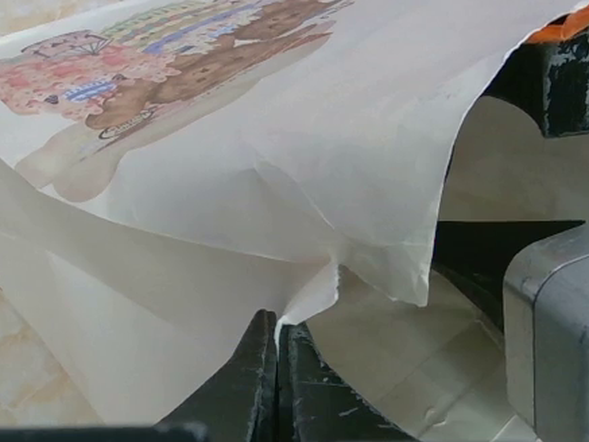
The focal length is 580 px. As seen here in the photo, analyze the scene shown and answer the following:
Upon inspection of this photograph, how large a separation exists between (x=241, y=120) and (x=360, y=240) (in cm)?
4.8

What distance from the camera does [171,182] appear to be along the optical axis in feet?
0.479

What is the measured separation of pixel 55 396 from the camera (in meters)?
0.305

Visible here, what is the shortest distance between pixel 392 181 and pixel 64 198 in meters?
0.096

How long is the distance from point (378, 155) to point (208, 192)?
0.147 ft

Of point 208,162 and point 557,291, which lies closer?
point 557,291

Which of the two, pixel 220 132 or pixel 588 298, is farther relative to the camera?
pixel 220 132

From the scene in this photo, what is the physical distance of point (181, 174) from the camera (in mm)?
145

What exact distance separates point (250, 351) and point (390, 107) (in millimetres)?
56

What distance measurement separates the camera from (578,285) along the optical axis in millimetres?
93

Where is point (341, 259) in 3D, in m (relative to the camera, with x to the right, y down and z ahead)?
(0.010, 0.008, 0.124)

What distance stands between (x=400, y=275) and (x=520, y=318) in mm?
24

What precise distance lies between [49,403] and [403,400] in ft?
0.638

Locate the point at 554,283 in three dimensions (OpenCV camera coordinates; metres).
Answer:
(0.043, 0.010, 0.097)

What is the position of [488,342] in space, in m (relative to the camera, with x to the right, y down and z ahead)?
(0.077, 0.049, 0.231)

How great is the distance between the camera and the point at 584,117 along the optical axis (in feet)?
0.482

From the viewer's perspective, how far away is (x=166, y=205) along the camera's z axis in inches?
5.77

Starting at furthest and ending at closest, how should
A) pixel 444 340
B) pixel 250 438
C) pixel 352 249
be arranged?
pixel 444 340 → pixel 352 249 → pixel 250 438

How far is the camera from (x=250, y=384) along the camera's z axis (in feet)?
0.314

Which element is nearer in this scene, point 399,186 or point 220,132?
point 399,186

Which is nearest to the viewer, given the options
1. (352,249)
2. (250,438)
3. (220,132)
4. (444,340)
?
(250,438)

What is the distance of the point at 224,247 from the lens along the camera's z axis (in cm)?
14.2

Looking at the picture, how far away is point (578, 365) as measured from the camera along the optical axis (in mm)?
92
